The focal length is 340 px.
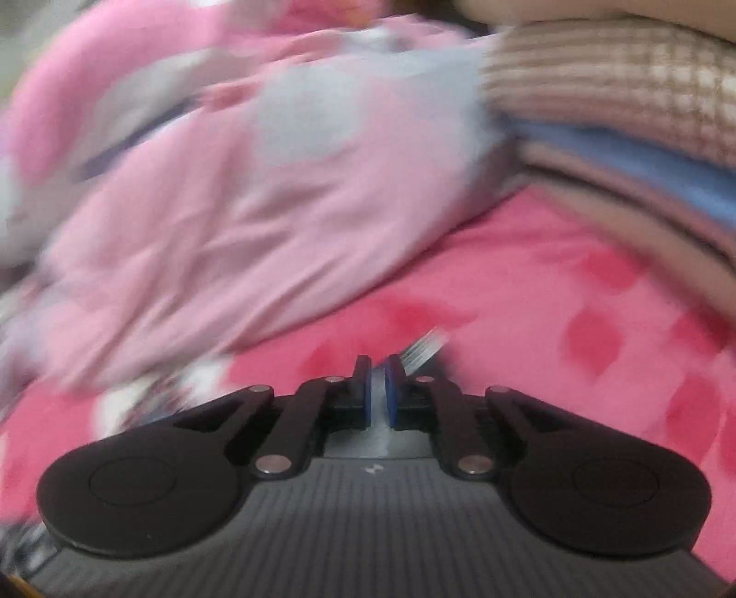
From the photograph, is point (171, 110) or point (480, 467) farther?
point (171, 110)

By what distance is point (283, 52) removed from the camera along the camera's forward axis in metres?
0.314

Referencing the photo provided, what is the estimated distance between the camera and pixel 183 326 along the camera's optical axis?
0.919 feet

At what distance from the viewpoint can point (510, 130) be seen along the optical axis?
0.258 meters

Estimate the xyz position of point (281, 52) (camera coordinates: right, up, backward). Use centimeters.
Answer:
(-10.3, 26.5, -31.3)

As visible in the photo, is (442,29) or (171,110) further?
(442,29)

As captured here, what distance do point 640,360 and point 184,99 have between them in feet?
1.637

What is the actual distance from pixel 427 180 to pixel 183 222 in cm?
22.1

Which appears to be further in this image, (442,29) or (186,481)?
(442,29)

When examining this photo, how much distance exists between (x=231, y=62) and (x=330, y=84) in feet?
0.522

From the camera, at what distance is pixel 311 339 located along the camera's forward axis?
10.34 inches

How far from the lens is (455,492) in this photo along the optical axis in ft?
0.171

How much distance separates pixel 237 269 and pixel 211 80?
0.808 feet

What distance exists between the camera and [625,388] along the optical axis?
0.148 metres

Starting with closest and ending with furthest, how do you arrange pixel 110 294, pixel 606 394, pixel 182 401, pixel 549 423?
pixel 549 423 → pixel 606 394 → pixel 182 401 → pixel 110 294

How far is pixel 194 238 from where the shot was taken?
11.10 inches

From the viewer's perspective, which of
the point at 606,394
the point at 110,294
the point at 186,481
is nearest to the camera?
the point at 186,481

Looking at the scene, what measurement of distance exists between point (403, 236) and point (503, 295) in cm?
9.1

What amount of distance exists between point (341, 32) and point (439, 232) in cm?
32.2

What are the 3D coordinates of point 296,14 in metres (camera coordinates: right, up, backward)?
(-0.111, 0.395, -0.374)

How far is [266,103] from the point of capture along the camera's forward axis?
27.9 centimetres

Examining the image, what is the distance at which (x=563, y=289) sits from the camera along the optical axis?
0.212m

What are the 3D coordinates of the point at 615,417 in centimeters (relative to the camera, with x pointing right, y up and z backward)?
(12.7, -6.8, -13.9)
